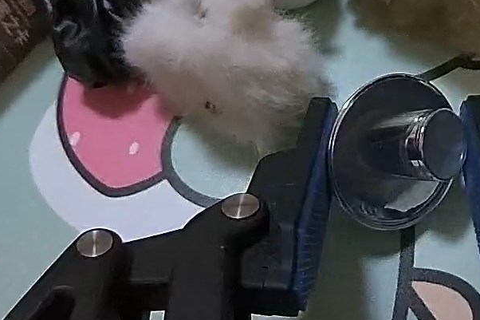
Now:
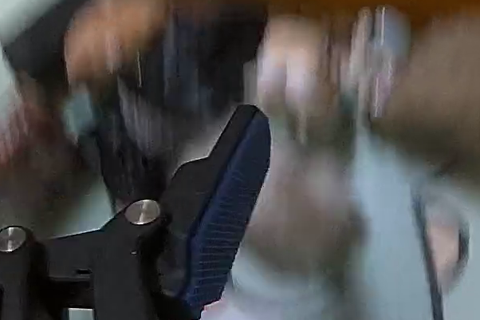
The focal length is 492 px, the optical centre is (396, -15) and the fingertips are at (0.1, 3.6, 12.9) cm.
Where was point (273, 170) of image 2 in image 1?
[233, 2]
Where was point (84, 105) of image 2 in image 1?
out of view
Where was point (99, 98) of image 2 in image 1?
out of view
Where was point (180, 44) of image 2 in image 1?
out of view
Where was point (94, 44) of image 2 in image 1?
out of view
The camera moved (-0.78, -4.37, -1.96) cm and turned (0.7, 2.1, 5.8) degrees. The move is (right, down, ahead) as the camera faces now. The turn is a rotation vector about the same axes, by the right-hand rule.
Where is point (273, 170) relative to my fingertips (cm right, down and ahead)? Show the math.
Same point in image 1: (233, 2)
Lens distortion: too large to triangulate
Depth ≈ 13.4 cm
Right of the camera ≈ -3.6 cm
Down from the camera ≈ 5.4 cm
From the fingertips = (right, down, depth) − fingertips = (-3.6, 5.4, 13.4) − (0.1, 3.6, 12.9) = (-3.7, 1.8, 0.5) cm
Would the fingertips close on that exact spot? no
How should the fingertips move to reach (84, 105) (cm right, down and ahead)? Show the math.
Same point in image 1: out of view, so can't triangulate
Depth ≈ 17.0 cm
Right of the camera ≈ -12.9 cm
Down from the camera ≈ 5.0 cm
From the fingertips = (right, down, depth) − fingertips = (-12.9, 5.0, 17.0) − (0.1, 3.6, 12.9) = (-13.0, 1.4, 4.1) cm
Would the fingertips close on that exact spot? no
